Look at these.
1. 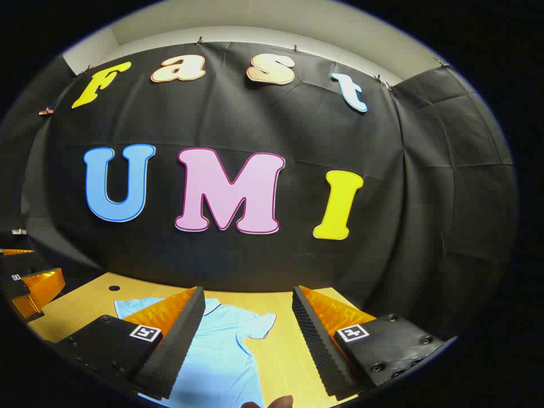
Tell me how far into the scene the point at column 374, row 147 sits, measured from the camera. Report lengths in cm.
69.4 cm
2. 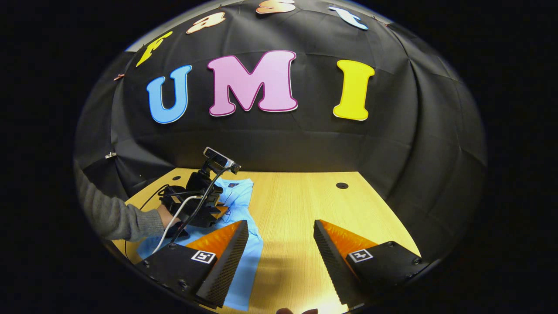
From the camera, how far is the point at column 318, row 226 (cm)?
12.4 cm
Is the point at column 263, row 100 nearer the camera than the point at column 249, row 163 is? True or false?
true
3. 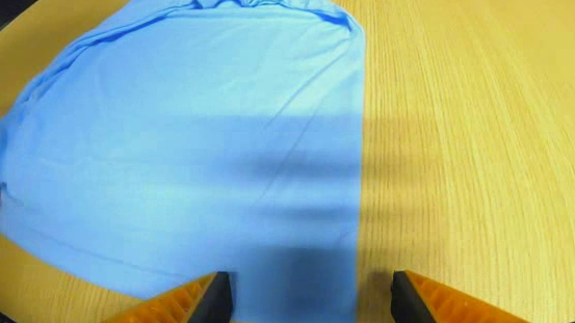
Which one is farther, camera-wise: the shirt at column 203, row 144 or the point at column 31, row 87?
the point at column 31, row 87
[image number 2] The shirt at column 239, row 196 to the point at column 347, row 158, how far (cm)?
52.0 cm
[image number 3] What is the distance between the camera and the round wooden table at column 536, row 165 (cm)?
17.1 cm
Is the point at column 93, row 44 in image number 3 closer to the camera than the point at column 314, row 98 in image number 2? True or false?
true
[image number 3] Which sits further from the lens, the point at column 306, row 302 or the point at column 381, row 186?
the point at column 381, row 186
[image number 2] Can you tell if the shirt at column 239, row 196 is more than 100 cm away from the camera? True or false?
false
